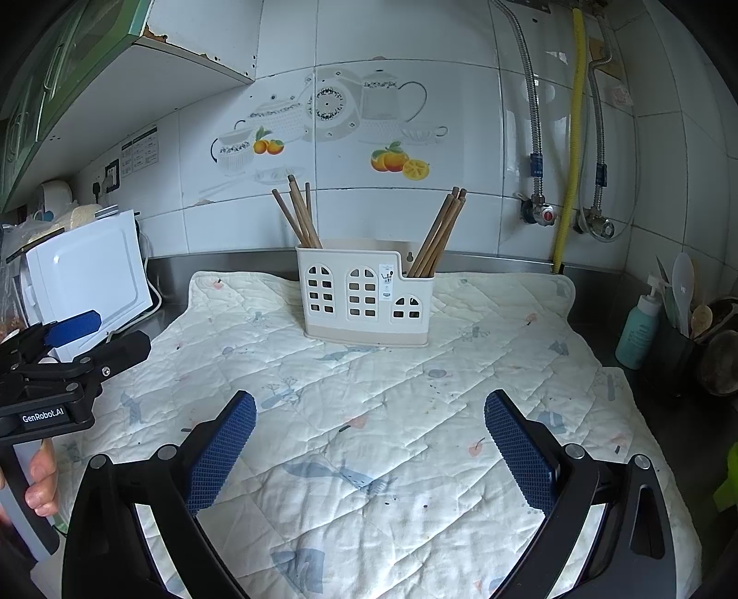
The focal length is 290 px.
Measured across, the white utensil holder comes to 186 millimeters.
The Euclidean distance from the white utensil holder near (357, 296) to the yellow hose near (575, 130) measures 459 millimeters.
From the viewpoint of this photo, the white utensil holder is 391 millimeters away.
